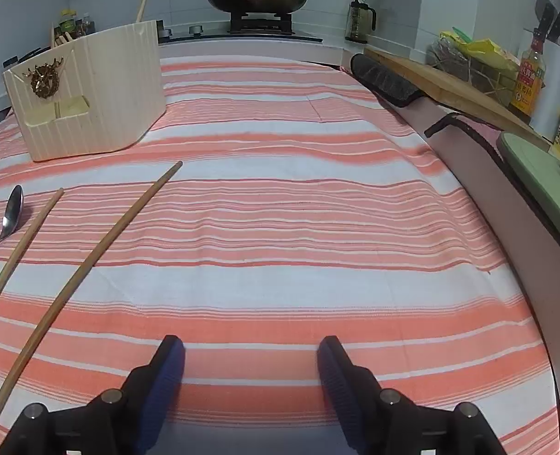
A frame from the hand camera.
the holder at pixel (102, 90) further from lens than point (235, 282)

yep

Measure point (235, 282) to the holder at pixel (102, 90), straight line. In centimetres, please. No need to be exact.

approx 21 centimetres

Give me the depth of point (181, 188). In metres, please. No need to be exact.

Roughly 0.20 metres from the viewpoint.

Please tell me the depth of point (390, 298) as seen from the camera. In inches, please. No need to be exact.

Approximately 6 inches.

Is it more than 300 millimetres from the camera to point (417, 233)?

nope

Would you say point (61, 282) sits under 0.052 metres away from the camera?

nope

